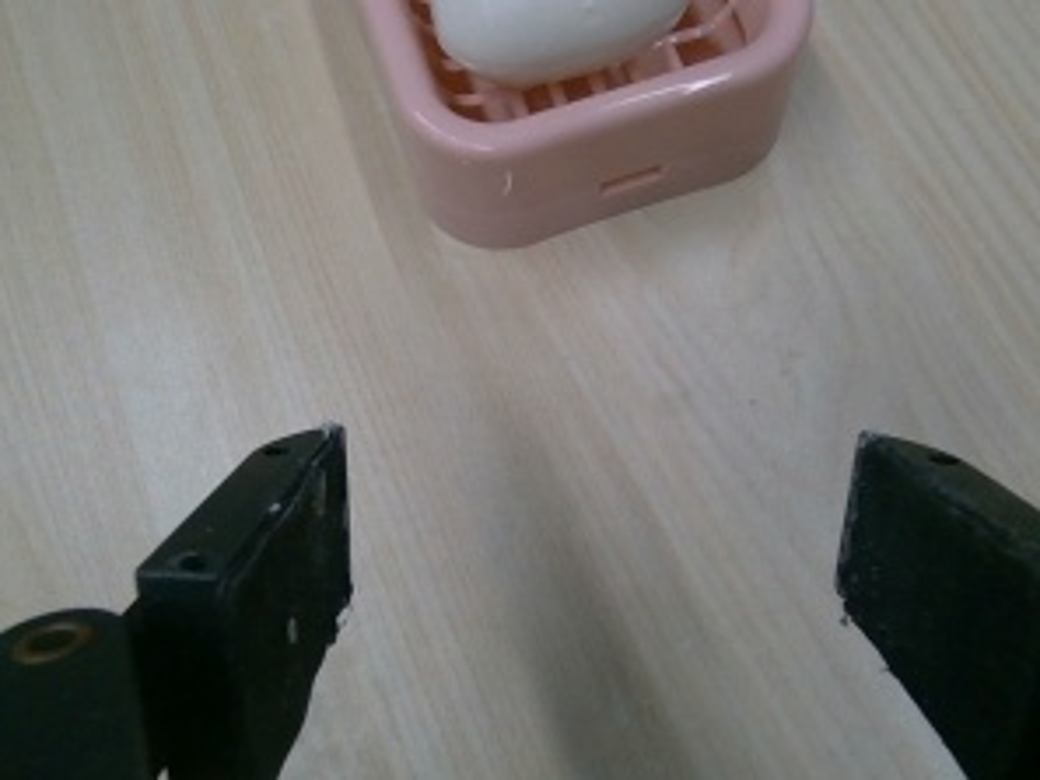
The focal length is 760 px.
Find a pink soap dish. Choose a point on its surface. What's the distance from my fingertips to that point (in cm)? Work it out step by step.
Where the fingertips would meet: at (580, 463), depth ≈ 11.2 cm
Pink soap dish: at (541, 159), depth ≈ 14.6 cm
Ahead = object depth - fingertip depth = 14.6 - 11.2 = 3.4 cm
Right of the fingertips ≈ -0.5 cm
Down from the fingertips ≈ -5.6 cm
Distance = √(ahead² + right² + down²) = √(3.4² + (-0.5)² + (-5.6)²) = 6.6 cm
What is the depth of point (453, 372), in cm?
16.4
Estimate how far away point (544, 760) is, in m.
0.143
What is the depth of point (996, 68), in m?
0.177
